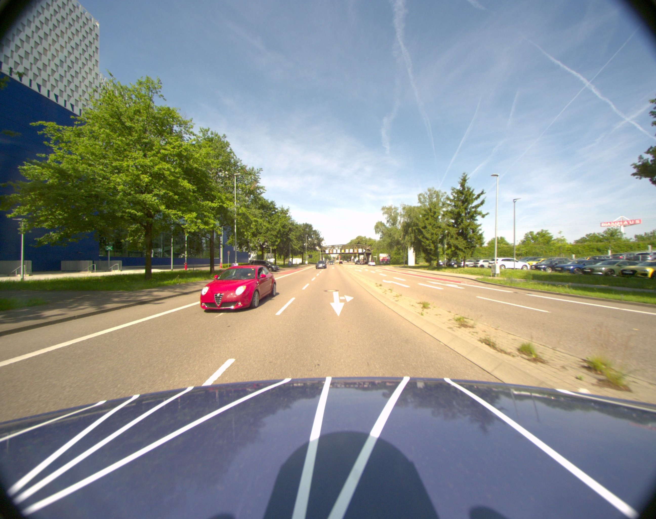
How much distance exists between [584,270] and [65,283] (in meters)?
39.5

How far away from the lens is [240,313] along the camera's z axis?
745cm

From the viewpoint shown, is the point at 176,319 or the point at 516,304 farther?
the point at 516,304

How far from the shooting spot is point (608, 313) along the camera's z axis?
25.3ft

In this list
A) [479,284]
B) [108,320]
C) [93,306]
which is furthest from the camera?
[479,284]

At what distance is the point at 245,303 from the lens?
706cm

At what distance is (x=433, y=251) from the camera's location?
39.5 m

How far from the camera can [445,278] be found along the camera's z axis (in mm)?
22971

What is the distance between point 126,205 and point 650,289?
99.1 ft

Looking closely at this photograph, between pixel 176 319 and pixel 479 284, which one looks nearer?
pixel 176 319

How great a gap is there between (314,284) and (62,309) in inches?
448

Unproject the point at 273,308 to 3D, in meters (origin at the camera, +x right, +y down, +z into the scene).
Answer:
(-2.00, 1.67, 8.32)

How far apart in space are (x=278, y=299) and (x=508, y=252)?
251 ft

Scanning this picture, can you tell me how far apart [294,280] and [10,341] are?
49.5 feet

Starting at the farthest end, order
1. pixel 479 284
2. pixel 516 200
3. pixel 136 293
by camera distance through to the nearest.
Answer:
pixel 516 200
pixel 479 284
pixel 136 293

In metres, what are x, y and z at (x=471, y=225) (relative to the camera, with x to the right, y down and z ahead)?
(18.53, -4.69, 29.99)

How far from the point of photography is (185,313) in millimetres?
7704

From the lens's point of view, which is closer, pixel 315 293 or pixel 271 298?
pixel 271 298

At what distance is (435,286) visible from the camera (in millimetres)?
15072

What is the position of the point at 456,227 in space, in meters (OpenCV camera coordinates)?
(18.24, -5.01, 33.10)

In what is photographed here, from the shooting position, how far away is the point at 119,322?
6.61 m

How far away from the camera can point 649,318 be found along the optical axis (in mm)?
7104

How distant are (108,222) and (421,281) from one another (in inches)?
869
